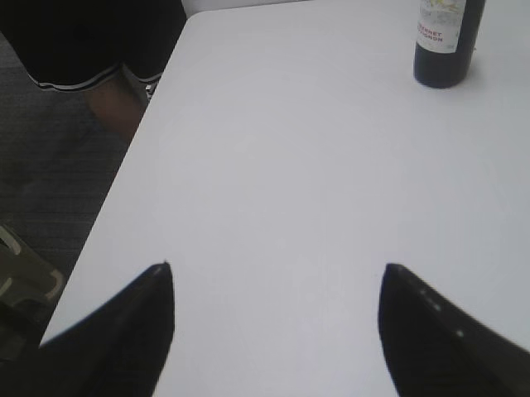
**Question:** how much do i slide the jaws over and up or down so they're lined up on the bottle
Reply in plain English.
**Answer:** Shift 15.4 cm right and 8.0 cm up.

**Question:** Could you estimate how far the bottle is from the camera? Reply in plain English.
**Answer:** Around 35.7 cm.

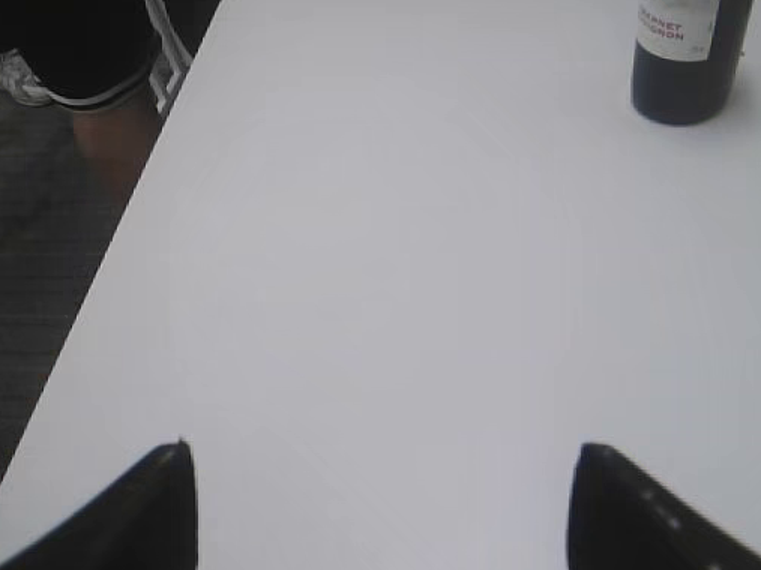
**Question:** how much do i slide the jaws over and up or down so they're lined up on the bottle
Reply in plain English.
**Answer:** Shift 15.3 cm right and 8.0 cm up.

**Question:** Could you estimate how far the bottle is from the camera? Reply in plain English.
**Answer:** Around 35.7 cm.

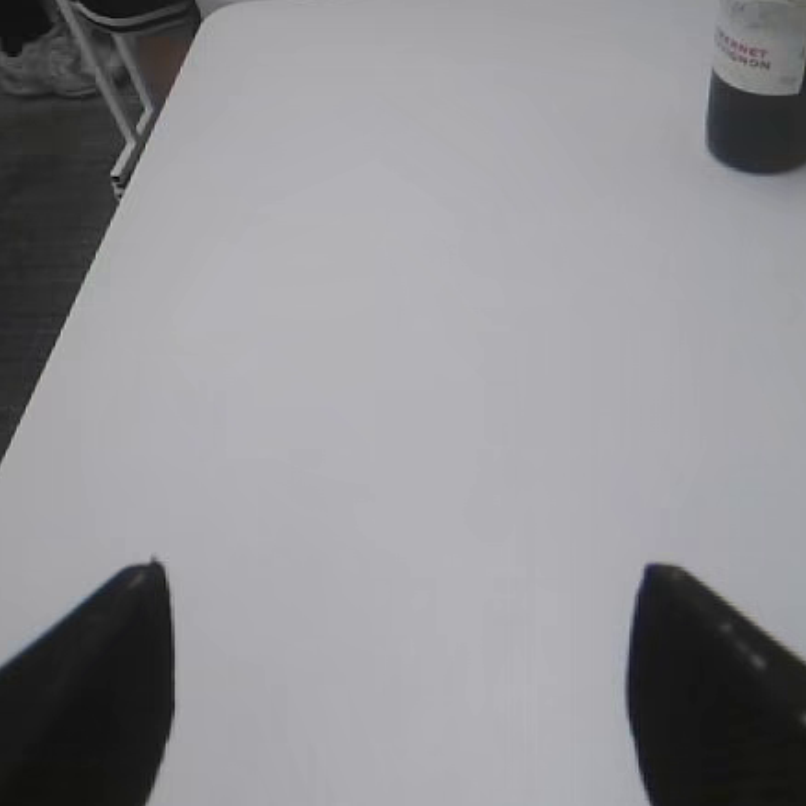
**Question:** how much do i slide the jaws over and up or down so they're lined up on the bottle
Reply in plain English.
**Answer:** Shift 15.4 cm right and 8.2 cm up.

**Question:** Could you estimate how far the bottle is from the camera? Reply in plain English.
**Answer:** Around 35.5 cm.

